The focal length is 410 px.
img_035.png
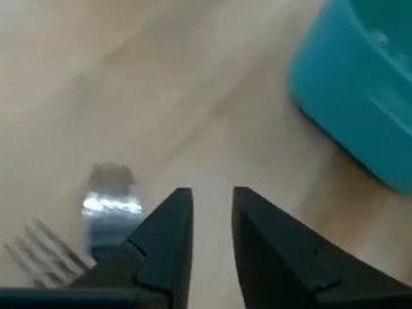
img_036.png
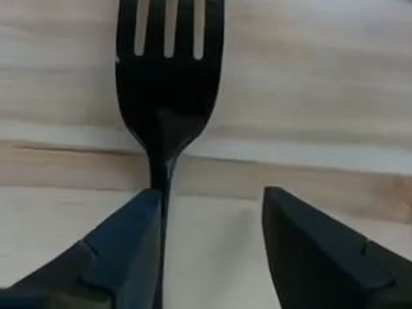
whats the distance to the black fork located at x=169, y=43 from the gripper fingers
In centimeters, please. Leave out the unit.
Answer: 4.5
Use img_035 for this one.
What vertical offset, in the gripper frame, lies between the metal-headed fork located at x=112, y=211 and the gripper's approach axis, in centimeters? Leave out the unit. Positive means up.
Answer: -4.3
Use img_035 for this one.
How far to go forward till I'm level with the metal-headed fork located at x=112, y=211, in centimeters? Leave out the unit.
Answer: 7.2
